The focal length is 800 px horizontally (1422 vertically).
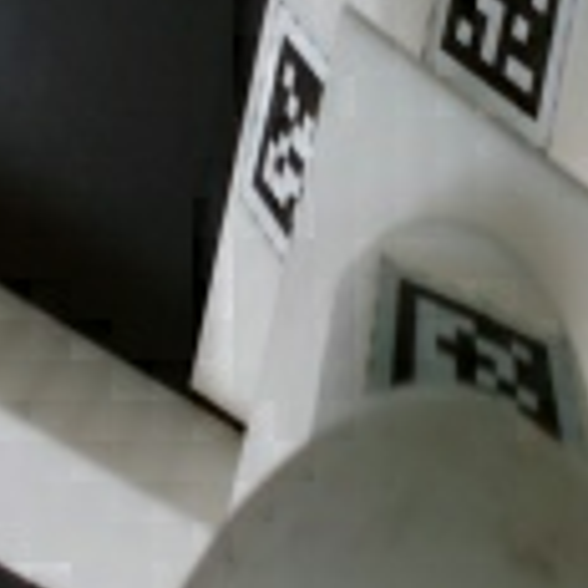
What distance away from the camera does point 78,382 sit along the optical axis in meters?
0.18

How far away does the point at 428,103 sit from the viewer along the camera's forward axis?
11.7 centimetres

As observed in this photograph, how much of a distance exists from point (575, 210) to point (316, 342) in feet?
0.13

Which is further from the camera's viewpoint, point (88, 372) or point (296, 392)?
point (88, 372)

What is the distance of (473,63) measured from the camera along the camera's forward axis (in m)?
0.15

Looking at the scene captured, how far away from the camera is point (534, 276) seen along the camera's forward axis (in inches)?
4.52

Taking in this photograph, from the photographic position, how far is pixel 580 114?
0.528ft

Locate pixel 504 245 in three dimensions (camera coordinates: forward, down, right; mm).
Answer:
(115, -4, 31)

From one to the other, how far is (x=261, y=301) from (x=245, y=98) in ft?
0.09

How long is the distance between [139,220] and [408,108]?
0.296 feet

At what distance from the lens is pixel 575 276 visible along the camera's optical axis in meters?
0.12

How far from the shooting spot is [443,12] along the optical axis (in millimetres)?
155

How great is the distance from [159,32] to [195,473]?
0.06m

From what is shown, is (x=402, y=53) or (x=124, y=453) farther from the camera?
(x=124, y=453)

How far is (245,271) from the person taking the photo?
18.2cm

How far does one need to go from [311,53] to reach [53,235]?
69 mm

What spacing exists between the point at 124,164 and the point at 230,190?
25mm

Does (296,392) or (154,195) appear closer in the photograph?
(296,392)

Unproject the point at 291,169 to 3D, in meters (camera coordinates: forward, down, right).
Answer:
(0.169, -0.015, 0.000)

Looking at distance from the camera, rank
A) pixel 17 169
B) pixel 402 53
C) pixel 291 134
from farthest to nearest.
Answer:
1. pixel 17 169
2. pixel 291 134
3. pixel 402 53

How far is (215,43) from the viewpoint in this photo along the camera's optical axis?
0.18 m

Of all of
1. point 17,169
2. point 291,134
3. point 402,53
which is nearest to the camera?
point 402,53

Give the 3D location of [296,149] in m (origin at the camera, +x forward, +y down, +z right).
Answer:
(0.168, -0.017, 0.001)
